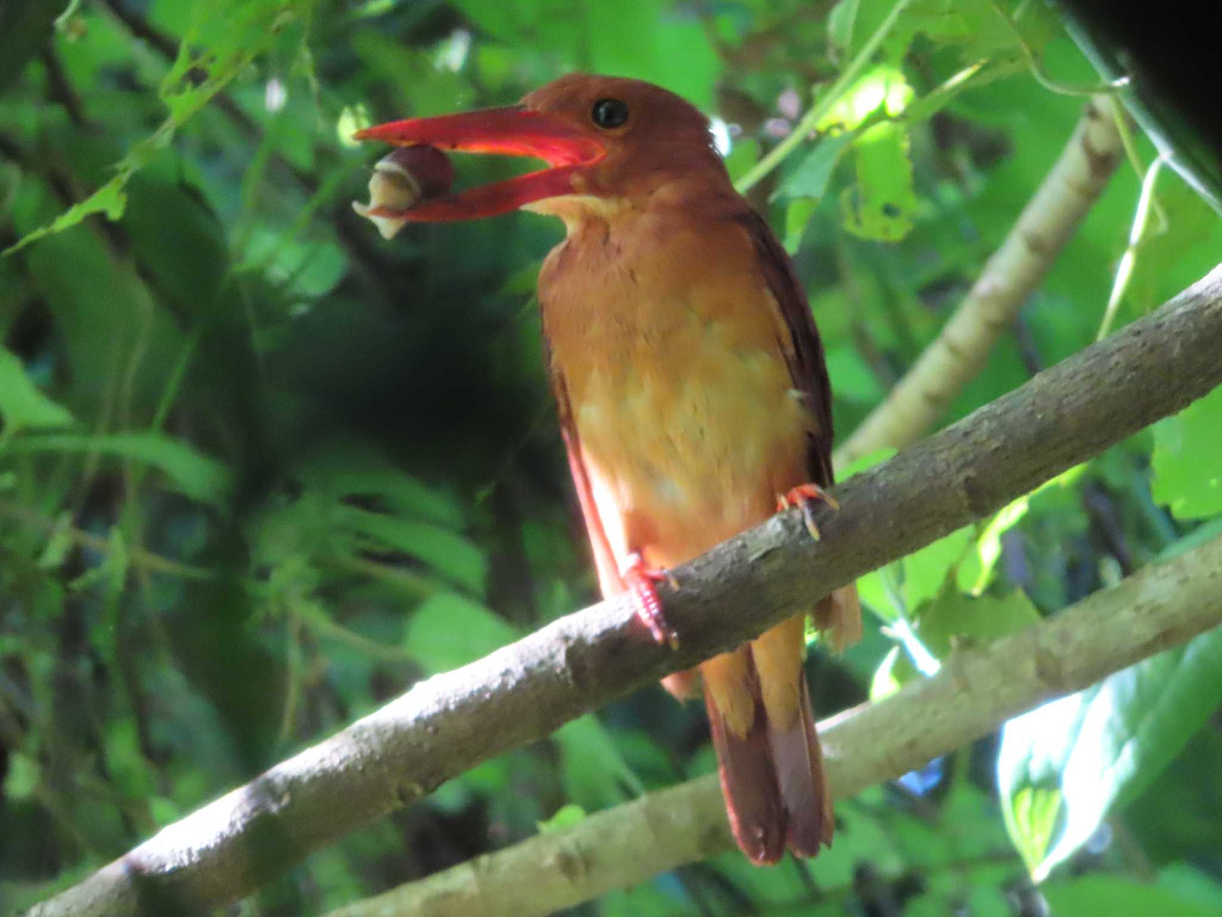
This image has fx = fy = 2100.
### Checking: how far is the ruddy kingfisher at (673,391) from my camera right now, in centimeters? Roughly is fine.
55 cm.

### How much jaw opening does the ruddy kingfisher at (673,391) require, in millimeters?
72 mm.

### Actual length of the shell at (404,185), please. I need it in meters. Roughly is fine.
0.02 m.

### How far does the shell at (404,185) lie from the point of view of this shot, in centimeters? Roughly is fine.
48 cm.

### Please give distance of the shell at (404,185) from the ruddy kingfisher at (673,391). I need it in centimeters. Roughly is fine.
11 cm.

